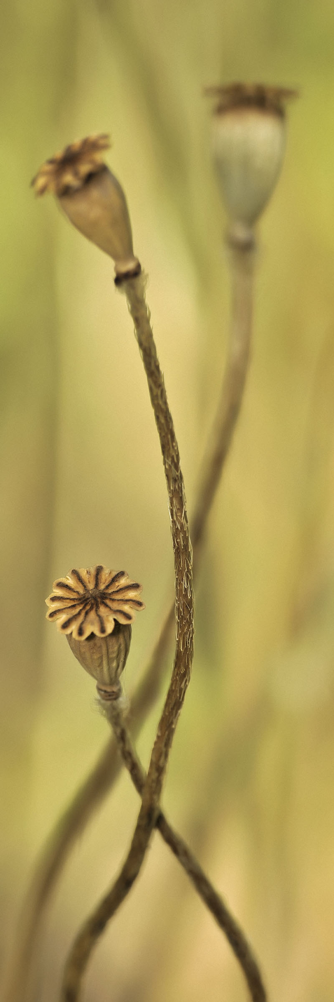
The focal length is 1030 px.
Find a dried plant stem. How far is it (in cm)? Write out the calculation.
Position in the image: (178, 547)
Edges: (142, 278), (150, 824)
Apparent size = √((150 − 142)² + (824 − 278)²) = 546 px
Real size ≈ 6.8 cm
Depth = focal length × real size ÷ apparent size = 1030 × 6.8 ÷ 546 = 12.8 cm
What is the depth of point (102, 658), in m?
0.13
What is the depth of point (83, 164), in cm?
11.9
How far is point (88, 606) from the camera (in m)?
0.13
